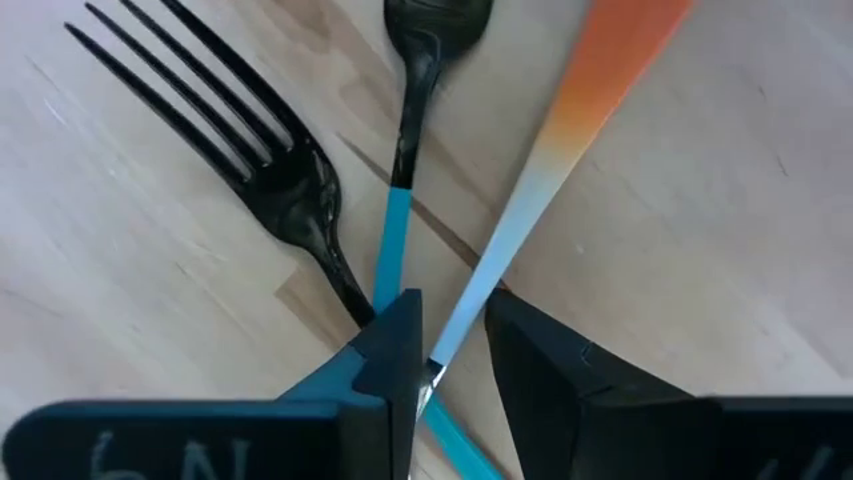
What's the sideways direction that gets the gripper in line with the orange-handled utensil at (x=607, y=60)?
Right.

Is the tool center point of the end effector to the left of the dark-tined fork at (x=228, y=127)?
No.

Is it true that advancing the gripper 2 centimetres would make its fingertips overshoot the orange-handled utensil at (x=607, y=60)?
Yes.

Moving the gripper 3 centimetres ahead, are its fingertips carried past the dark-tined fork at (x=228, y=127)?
Yes.

